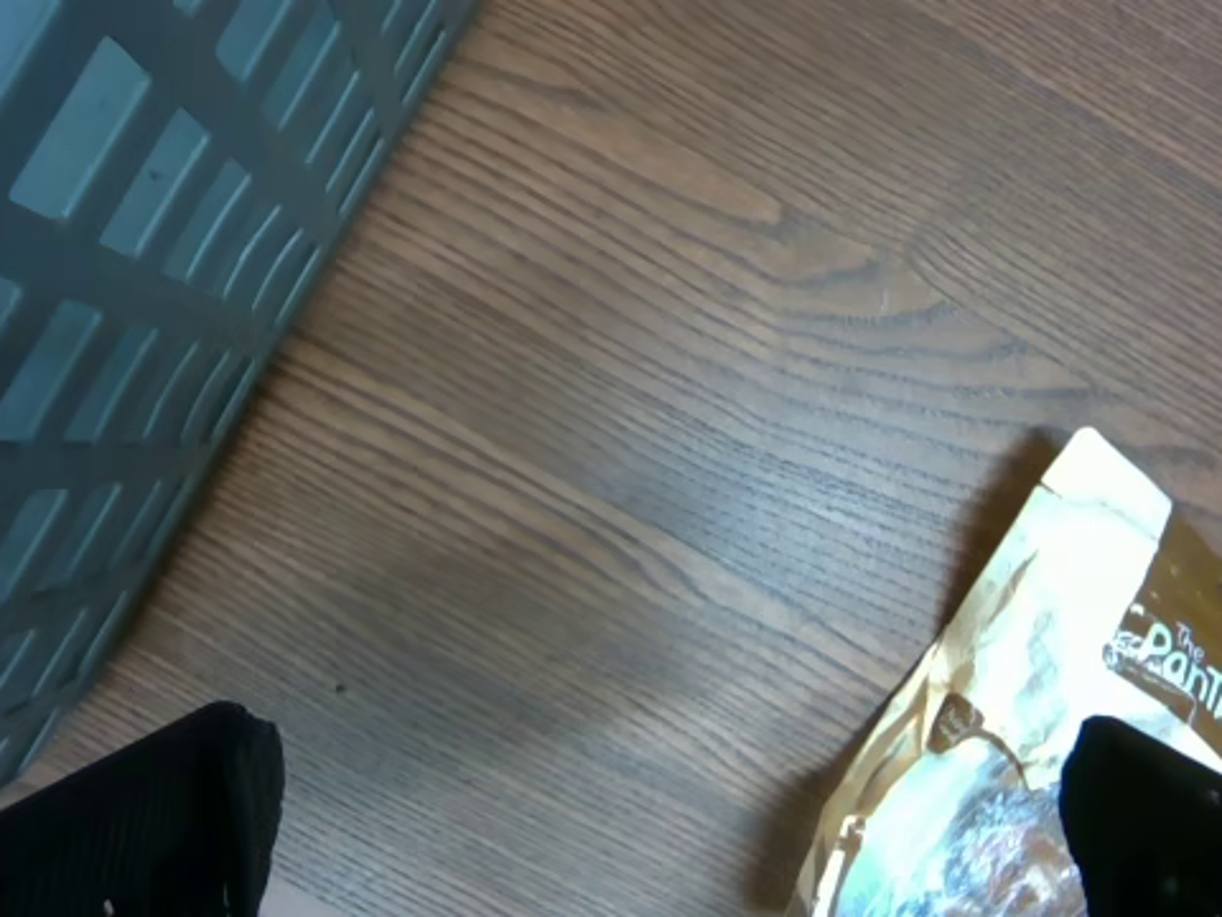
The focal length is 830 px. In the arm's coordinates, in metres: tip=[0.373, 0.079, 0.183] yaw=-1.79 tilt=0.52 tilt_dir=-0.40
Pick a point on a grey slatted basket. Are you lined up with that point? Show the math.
Grey slatted basket: at (19, 419)
Going straight down, the gripper lands at: (605, 586)
Offset right in the image ≈ -0.109 m
Offset up in the image ≈ 0.042 m
Image right, in the arm's axes = (cos(yaw), sin(yaw)) = (cos(-1.79), sin(-1.79)) = (-0.217, -0.976)
Image up, in the arm's axes = (-sin(yaw), cos(yaw)) = (0.976, -0.217)
Move = offset right × image right + offset up × image up = -0.109 × (-0.217, -0.976) + 0.042 × (0.976, -0.217) = (0.065, 0.097) m
New position = tip + move = (0.373, 0.079) + (0.065, 0.097) = (0.438, 0.176) m
Length of the move = √(0.065² + 0.097²) = 0.117 m
Lined up (within 0.02 m)? 0.117 ≥ 0.02, so no
